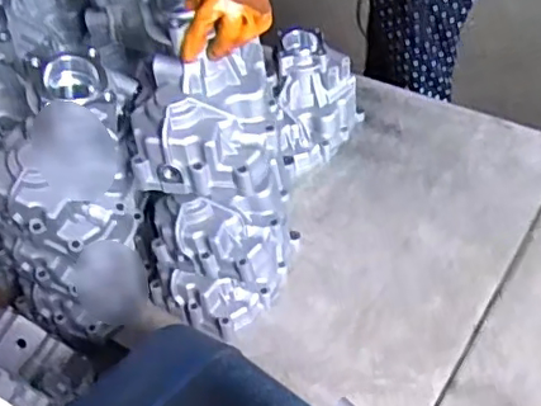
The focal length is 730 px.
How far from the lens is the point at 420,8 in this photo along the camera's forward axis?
1.274 metres

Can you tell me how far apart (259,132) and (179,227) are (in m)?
0.179

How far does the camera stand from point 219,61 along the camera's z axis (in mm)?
891

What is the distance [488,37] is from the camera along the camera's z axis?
82.27 inches

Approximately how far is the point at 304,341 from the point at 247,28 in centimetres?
48.3

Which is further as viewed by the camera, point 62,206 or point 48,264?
point 48,264

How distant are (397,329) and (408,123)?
42.9 cm

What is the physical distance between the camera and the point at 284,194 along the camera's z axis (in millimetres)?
1062

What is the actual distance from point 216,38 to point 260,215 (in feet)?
0.942

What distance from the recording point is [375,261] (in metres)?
1.155

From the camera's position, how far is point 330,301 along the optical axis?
1.115m

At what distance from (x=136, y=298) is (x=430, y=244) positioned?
470 millimetres

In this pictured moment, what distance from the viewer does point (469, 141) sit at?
1.275 m

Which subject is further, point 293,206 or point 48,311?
point 293,206

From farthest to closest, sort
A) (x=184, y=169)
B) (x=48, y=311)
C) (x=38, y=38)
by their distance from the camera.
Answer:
(x=48, y=311), (x=38, y=38), (x=184, y=169)

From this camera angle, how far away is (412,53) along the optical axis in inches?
52.96

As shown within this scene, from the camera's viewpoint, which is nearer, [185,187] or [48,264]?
[185,187]

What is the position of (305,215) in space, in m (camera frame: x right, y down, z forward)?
(0.060, 0.020, 1.222)

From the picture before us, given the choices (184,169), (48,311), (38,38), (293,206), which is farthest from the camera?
(293,206)

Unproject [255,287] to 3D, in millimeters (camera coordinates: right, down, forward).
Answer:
(-23, 127, 1094)

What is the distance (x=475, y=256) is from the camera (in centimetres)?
113.0

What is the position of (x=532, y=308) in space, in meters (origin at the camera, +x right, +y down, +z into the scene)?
(0.380, 0.153, 1.060)

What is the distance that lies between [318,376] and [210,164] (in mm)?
369
